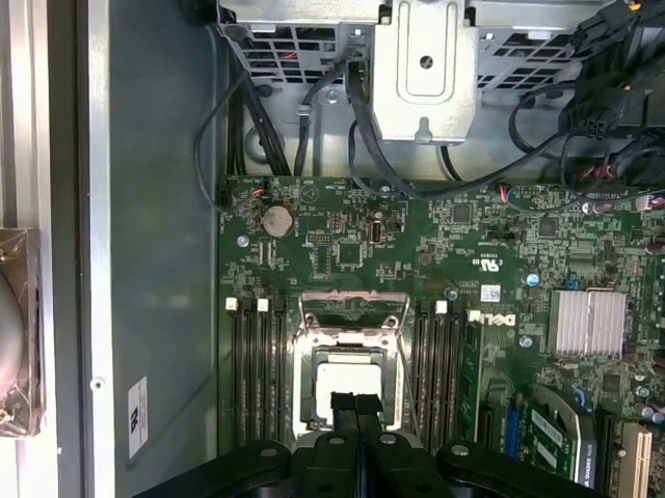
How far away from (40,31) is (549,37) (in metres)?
0.338

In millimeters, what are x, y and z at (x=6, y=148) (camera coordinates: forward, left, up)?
(301, 241, 78)

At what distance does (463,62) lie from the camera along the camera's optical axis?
0.191 meters

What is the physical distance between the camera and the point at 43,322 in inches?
12.08

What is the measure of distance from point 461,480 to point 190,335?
0.595 feet

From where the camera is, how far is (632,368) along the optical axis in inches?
11.17

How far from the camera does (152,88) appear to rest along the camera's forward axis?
17.4cm

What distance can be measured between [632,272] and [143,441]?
1.030ft

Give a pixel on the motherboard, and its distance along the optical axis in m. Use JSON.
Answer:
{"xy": [488, 238], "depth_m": 0.277}

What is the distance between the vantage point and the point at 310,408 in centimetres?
28.7

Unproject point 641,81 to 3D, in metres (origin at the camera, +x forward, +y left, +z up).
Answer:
(0.189, -0.144, 0.080)

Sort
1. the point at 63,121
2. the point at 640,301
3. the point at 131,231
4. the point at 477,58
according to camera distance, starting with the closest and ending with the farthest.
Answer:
1. the point at 63,121
2. the point at 131,231
3. the point at 477,58
4. the point at 640,301

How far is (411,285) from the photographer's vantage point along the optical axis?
0.927 feet

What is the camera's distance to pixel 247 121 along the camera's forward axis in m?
0.292

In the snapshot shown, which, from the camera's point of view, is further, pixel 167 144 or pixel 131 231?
pixel 167 144

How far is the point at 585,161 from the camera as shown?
10.64 inches

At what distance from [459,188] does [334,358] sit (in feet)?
0.463

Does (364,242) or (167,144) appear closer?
(167,144)
